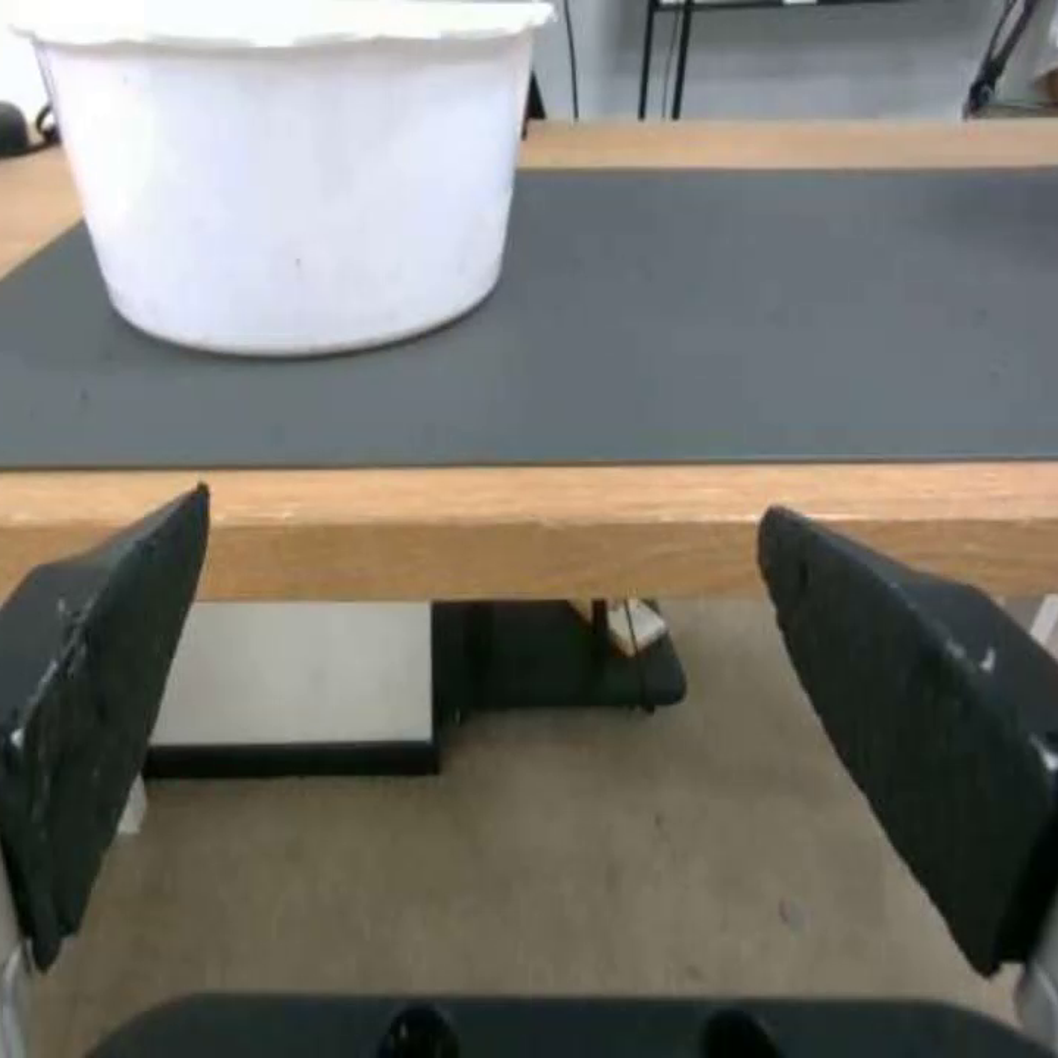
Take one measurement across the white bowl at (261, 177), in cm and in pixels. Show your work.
True span: about 18.5 cm
Edges: (72, 177), (515, 177)
Apparent span = 515 - 72 = 443 px
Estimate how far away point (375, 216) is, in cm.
28.0
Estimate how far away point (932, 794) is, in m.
0.088
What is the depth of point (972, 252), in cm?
43.0
